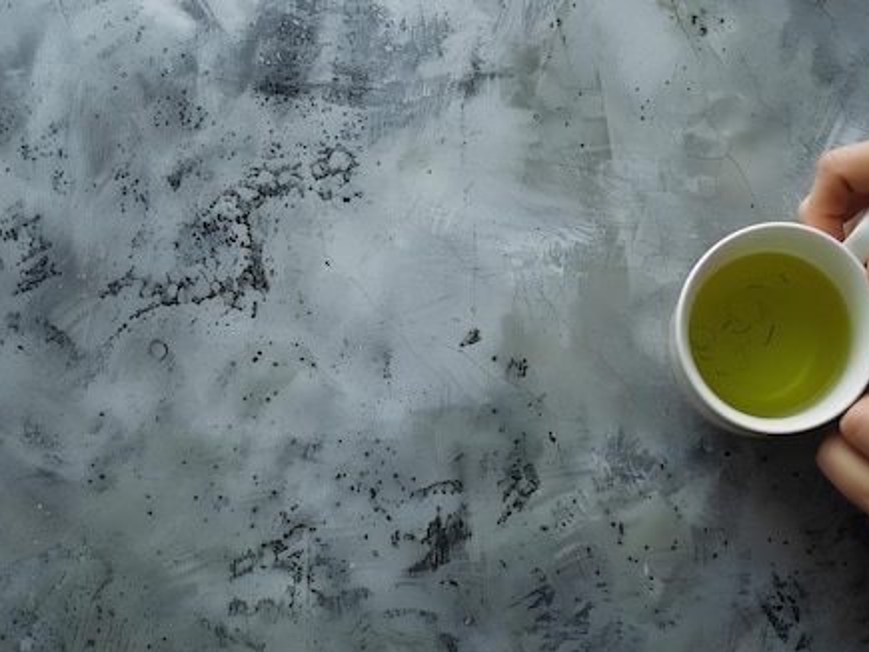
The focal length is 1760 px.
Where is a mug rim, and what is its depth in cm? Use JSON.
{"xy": [854, 307], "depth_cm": 70.1}
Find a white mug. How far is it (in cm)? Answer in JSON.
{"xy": [780, 327], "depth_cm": 72.0}
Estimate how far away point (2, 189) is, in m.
0.753
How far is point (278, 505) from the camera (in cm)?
74.4
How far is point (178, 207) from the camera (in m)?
0.752
